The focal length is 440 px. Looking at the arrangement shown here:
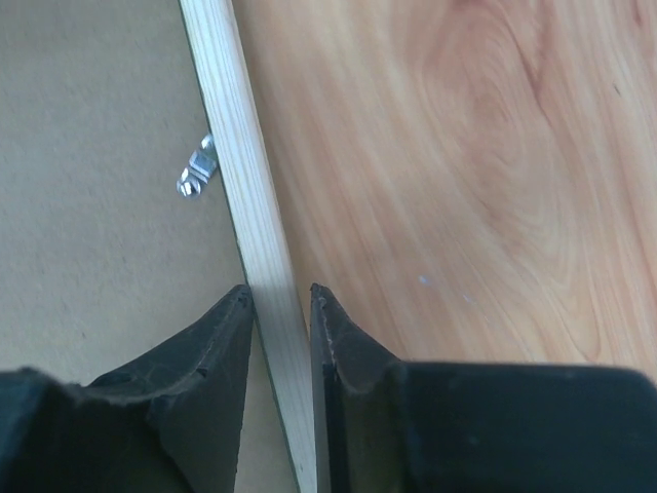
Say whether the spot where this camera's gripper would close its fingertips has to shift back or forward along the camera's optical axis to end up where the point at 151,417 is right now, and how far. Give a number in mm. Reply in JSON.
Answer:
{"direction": "back", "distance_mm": 99}

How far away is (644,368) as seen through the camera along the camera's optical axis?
18.7 cm

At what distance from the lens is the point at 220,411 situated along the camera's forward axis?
0.09 m

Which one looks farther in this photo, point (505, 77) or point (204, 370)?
point (505, 77)

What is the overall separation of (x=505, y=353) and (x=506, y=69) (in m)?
0.11

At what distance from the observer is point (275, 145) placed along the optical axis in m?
0.15

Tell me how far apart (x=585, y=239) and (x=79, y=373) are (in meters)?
0.19

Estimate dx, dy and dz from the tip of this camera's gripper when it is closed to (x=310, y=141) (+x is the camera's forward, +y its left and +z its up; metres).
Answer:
(0.006, -0.011, 0.054)

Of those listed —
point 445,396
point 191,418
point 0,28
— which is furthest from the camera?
point 0,28

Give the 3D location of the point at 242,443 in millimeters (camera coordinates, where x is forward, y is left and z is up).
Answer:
(164, 32, -74)

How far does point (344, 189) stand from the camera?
0.519 ft

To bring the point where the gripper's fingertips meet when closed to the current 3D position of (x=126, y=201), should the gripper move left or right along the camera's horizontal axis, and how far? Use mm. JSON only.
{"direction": "left", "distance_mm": 50}

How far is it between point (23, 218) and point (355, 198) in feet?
0.37

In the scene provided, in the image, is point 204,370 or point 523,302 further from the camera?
point 523,302

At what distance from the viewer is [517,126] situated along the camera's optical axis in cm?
16.5

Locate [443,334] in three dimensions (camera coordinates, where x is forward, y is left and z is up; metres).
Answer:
(0.172, -0.044, -0.034)

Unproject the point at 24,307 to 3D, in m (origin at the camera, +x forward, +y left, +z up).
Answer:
(0.142, 0.104, -0.021)

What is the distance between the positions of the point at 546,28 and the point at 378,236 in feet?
0.31

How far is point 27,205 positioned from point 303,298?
0.324 feet

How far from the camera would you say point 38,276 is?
0.14m

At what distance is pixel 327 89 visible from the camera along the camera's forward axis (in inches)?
6.00

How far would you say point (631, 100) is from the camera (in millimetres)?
170

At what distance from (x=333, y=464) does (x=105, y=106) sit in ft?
0.42

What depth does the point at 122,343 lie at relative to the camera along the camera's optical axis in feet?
0.49

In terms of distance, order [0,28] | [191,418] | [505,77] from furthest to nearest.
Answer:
[505,77]
[0,28]
[191,418]

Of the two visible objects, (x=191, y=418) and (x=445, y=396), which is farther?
(x=191, y=418)

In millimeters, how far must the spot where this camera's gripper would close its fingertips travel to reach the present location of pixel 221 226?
31
